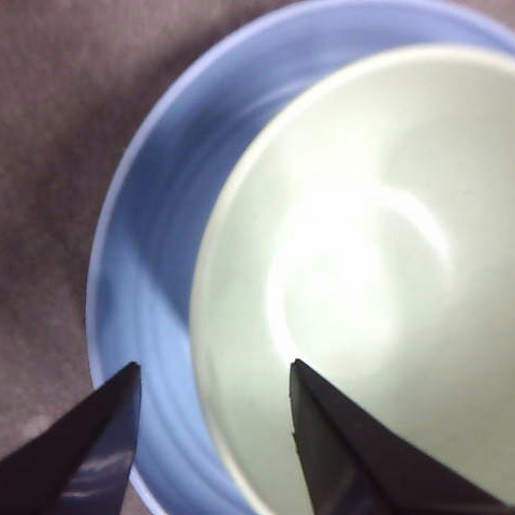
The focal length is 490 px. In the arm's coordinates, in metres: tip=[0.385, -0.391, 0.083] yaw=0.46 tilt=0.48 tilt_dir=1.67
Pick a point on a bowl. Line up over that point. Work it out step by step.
Bowl: pixel (371, 278)
Going straight down, the gripper lands at: (221, 375)
Error right in the picture ≈ 0.066 m
Error up in the picture ≈ 0.027 m
Picture right, in the arm's axes = (cos(yaw), sin(yaw)) = (cos(0.46), sin(0.46)) = (0.896, 0.444)
Picture up, in the arm's axes = (-sin(yaw), cos(yaw)) = (-0.444, 0.896)
Move = error right · picture right + error up · picture up = 0.066 · (0.896, 0.444) + 0.027 · (-0.444, 0.896) = (0.047, 0.053) m
Target = tip + move = (0.385, -0.391) + (0.047, 0.053) = (0.432, -0.338) m
Distance to move = √(0.047² + 0.053²) = 0.071 m
Lined up already (within 0.02 m)? 0.071 ≥ 0.02, so no
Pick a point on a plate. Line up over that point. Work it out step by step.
Plate: pixel (144, 269)
Going straight down, the gripper lands at: (221, 375)
Error right in the picture ≈ -0.018 m
Error up in the picture ≈ 0.029 m
Picture right, in the arm's axes = (cos(yaw), sin(yaw)) = (cos(0.46), sin(0.46)) = (0.896, 0.444)
Picture up, in the arm's axes = (-sin(yaw), cos(yaw)) = (-0.444, 0.896)
Move = error right · picture right + error up · picture up = -0.018 · (0.896, 0.444) + 0.029 · (-0.444, 0.896) = (-0.029, 0.018) m
Target = tip + move = (0.385, -0.391) + (-0.029, 0.018) = (0.356, -0.373) m
Distance to move = √((-0.029)² + 0.018²) = 0.034 m
Lined up already (within 0.02 m)? 0.034 ≥ 0.02, so no
